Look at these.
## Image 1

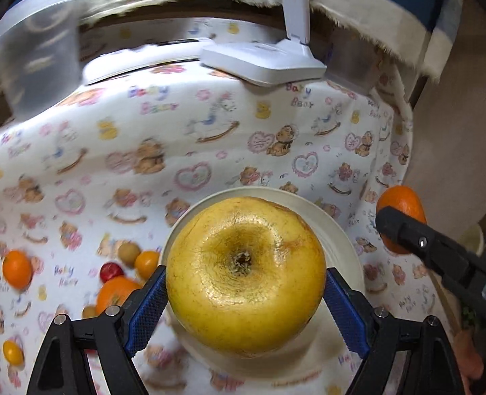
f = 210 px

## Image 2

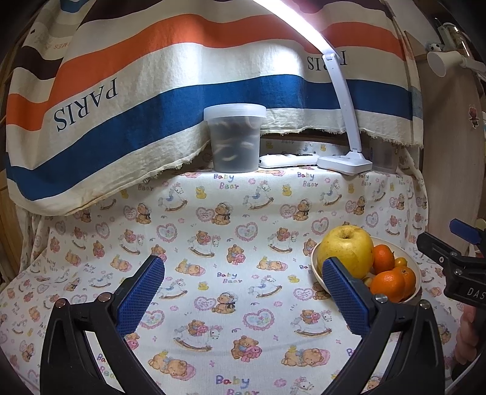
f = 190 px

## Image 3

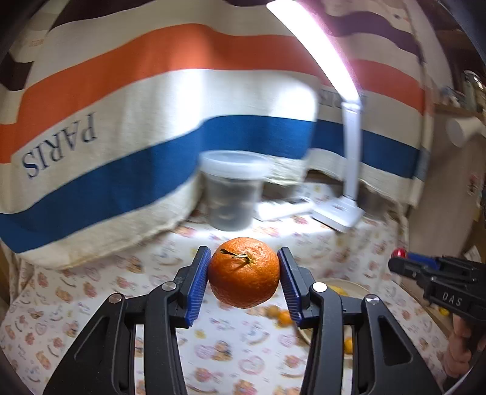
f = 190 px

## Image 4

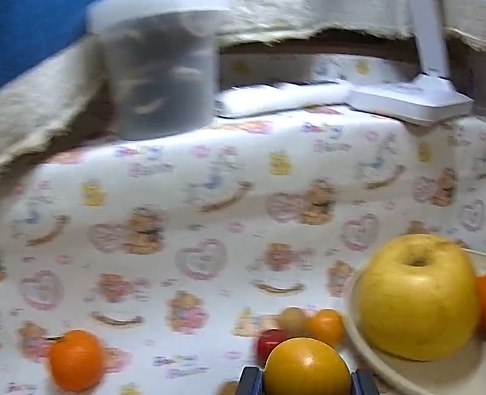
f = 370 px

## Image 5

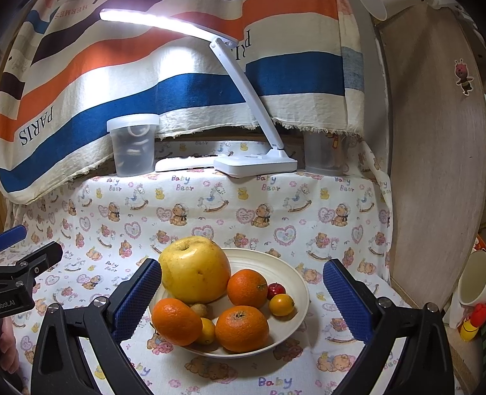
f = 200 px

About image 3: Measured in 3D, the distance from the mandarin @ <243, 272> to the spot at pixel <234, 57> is 30 cm.
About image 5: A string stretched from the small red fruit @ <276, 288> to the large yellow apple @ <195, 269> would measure 10 cm.
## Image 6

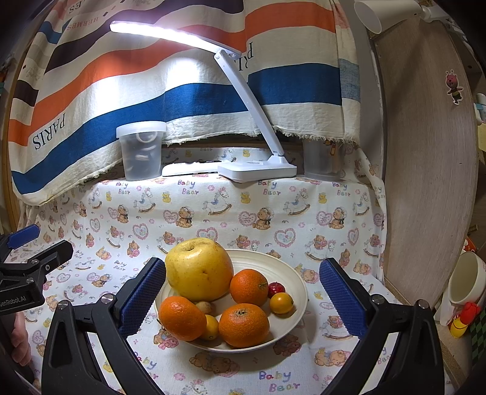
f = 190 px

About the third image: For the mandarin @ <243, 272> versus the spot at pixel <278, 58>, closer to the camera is the mandarin @ <243, 272>.
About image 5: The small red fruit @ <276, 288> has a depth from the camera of 22 cm.
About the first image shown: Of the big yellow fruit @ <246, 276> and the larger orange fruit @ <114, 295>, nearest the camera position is the big yellow fruit.
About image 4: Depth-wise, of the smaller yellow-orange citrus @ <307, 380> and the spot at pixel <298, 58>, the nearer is the smaller yellow-orange citrus @ <307, 380>.
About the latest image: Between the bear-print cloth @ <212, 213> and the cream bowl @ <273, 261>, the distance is 13 cm.
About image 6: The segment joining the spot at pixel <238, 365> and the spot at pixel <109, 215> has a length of 35 cm.
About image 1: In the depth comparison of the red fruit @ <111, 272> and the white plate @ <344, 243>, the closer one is the red fruit.
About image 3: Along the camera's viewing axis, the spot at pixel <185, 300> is 7 cm out.
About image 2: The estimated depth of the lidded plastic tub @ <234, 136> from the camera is 27 cm.
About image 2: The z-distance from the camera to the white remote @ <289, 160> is 33 cm.
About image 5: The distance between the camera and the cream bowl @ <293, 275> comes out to 24 cm.
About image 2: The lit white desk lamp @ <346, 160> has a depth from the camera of 31 cm.
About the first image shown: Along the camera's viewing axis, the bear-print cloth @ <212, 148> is 18 cm out.
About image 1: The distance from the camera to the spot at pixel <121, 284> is 13 cm.
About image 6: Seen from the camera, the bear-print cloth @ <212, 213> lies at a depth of 30 cm.
